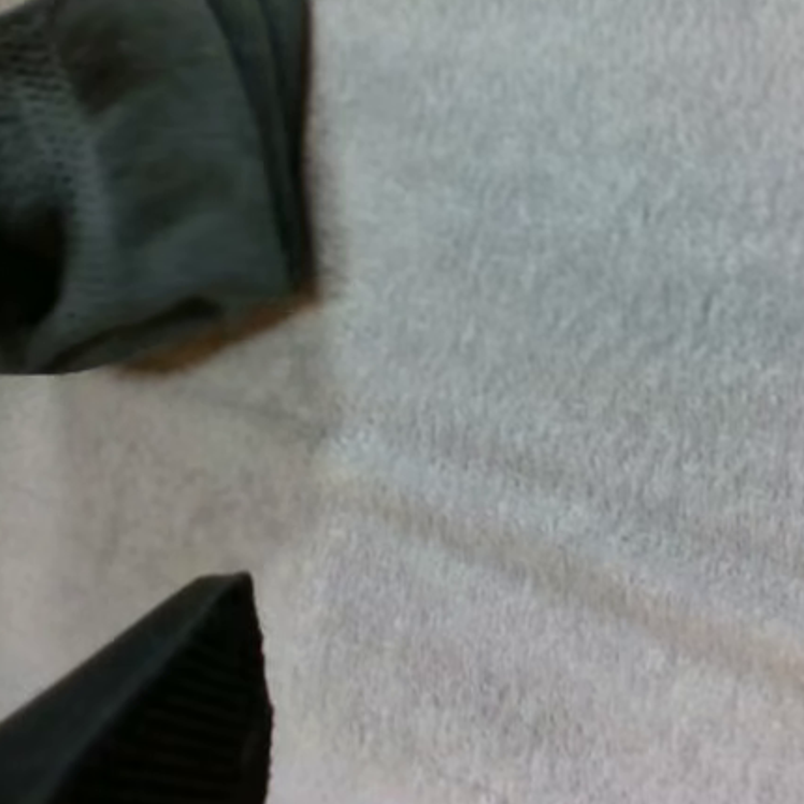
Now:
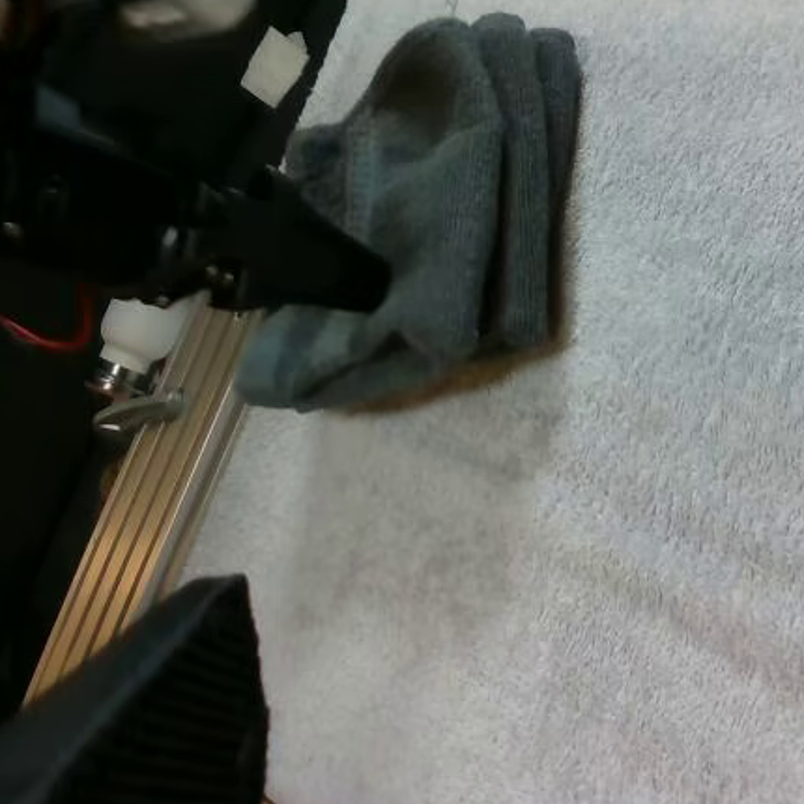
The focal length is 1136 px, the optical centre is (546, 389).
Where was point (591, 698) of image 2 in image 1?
[370, 629]
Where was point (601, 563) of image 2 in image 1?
[369, 492]
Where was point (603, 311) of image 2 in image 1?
[352, 236]
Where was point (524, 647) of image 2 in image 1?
[299, 588]
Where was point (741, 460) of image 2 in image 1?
[499, 373]
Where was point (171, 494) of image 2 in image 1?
out of view
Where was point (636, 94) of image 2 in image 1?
[370, 10]
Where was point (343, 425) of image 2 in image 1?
[92, 383]
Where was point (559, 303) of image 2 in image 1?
[309, 233]
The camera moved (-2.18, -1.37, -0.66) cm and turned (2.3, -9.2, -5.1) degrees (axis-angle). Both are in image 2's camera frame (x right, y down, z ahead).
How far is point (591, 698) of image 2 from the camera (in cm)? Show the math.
Same point in image 1: (370, 629)
Lens distortion: small
Corrected for the turn = (370, 629) rotated by (-2.3, 9.2, 5.1) degrees = (530, 665)
Parallax in x = 530 - 591 = -61 px
Pixels from centre = 530 - 546 = -16 px
Depth = (focal length * move right - pixels from centre * move ahead) / parallax = (1136 * (-2.18) - (-16) * (-0.66)) / (-61) = (-2476.48 - 10.56) / (-61) = -2487.04 / (-61) = 40.8 cm
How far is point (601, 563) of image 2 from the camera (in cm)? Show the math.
Same point in image 1: (369, 492)
Lens distortion: small
Corrected for the turn = (369, 492) rotated by (-2.3, 9.2, 5.1) degrees = (542, 529)
Parallax in x = 542 - 601 = -59 px
Pixels from centre = 542 - 546 = -4 px
Depth = (focal length * move right - pixels from centre * move ahead) / parallax = (1136 * (-2.18) - (-4) * (-0.66)) / (-59) = (-2476.48 - 2.64) / (-59) = -2479.12 / (-59) = 42.0 cm
